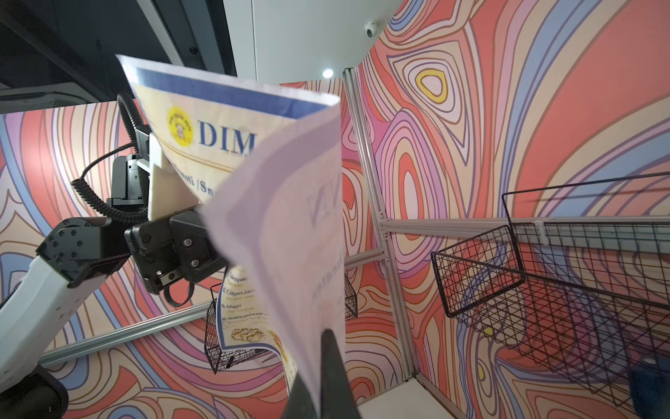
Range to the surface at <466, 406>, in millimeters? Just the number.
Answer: 601
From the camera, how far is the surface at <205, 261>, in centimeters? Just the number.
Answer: 24.4
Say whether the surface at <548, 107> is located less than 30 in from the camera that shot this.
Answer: Yes
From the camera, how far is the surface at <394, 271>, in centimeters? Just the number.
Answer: 78.5
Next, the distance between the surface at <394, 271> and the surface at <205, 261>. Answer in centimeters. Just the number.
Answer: 66.6
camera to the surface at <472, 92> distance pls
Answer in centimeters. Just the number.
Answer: 43.6
